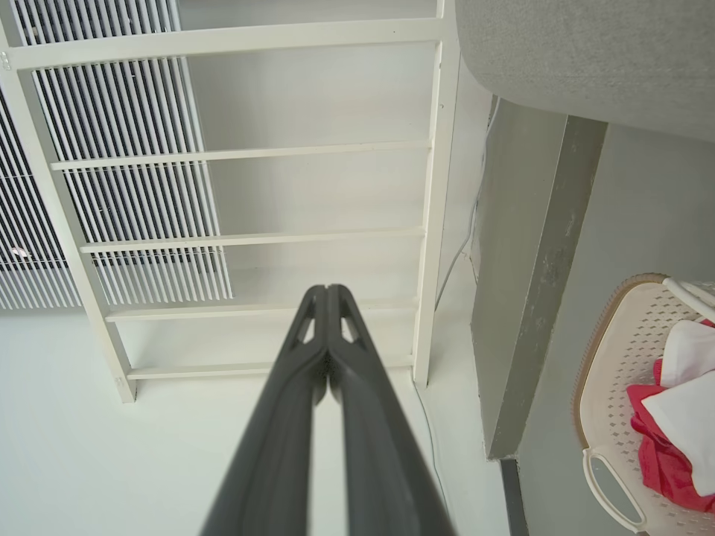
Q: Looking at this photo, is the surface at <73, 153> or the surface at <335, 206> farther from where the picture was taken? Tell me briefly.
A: That would be the surface at <335, 206>.
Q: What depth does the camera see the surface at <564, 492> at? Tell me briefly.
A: Roughly 81.1cm from the viewpoint.
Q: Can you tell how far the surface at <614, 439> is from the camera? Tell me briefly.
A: Somewhere near 53.3cm.
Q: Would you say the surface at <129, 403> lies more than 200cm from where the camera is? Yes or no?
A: no
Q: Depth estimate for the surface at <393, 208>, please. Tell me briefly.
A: The depth is 108.7cm.
